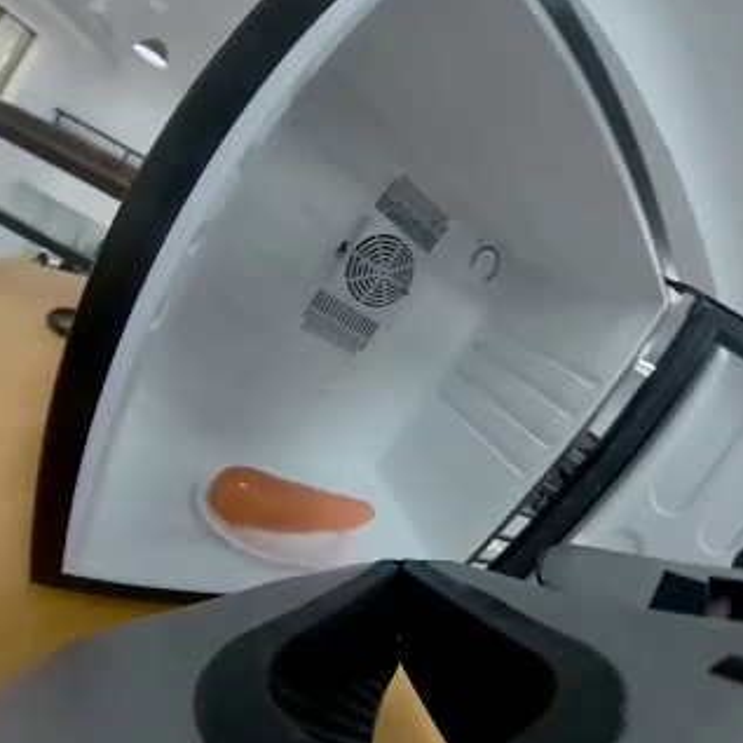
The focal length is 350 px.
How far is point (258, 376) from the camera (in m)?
0.40
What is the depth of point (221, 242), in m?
0.30
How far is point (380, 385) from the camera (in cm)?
48.7
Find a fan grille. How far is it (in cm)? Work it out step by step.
Position in the image: (380, 266)
Opposite edges: (379, 235), (379, 305)
Span in pixels = 305 - 235 = 70 px
True span ≈ 8.2 cm
Distance from the camera = focal length * true span / span in pixels = 350 * 8.2 / 70 = 41.0 cm
